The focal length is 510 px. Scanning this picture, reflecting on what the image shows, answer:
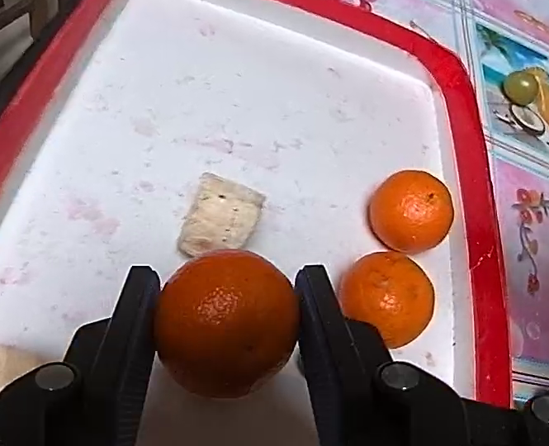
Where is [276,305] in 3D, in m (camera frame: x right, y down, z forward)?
(0.001, 0.017, 0.107)

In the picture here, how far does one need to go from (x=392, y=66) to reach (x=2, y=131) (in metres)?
0.224

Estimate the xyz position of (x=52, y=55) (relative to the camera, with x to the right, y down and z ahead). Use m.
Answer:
(-0.090, -0.067, 0.185)

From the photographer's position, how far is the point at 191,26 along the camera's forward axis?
257mm

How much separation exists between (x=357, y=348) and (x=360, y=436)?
0.067ft

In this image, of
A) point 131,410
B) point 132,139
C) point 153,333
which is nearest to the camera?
point 131,410

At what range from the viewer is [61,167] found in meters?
0.194

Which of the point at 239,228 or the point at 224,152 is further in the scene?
the point at 224,152

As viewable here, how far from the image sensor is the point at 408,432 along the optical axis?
7.3 centimetres

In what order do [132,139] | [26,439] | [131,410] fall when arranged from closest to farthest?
[26,439]
[131,410]
[132,139]

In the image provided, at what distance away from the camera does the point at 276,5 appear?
10.69 inches

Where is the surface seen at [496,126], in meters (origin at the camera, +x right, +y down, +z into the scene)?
(0.149, -0.059, 0.312)

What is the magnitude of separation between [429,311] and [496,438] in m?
0.115

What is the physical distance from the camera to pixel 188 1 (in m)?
0.269

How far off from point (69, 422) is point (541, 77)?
1.365ft

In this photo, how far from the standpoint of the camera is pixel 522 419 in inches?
2.86

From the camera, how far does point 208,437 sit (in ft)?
0.530

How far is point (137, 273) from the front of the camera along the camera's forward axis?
11.5 centimetres

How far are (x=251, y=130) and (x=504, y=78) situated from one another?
0.227m

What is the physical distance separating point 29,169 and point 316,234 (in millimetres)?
122

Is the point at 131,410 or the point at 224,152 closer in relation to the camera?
the point at 131,410

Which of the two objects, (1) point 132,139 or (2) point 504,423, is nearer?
(2) point 504,423

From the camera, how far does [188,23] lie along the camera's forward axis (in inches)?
10.18
